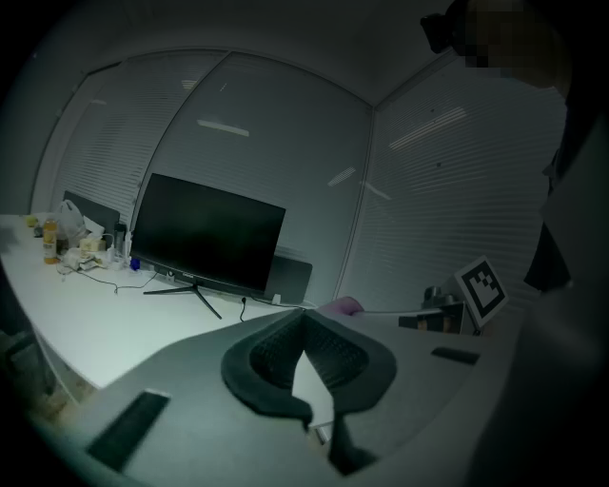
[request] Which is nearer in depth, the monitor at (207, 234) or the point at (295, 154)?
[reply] The monitor at (207, 234).
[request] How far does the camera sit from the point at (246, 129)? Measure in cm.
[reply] Approximately 65.3 centimeters.
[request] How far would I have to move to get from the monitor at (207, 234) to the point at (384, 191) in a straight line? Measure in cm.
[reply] Approximately 89.2 centimeters.
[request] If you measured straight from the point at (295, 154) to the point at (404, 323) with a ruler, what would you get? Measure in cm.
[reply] Approximately 87.1 centimeters.
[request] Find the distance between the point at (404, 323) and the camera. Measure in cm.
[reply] Approximately 12.6 centimeters.
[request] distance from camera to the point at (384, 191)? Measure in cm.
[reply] Approximately 72.3 centimeters.
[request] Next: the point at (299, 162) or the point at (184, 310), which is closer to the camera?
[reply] The point at (184, 310).
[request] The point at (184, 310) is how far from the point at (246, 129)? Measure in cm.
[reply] Approximately 92.5 centimeters.
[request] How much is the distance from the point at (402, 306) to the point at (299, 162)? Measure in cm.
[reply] Approximately 87.6 centimeters.
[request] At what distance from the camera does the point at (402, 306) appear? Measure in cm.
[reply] Approximately 49.6 centimeters.
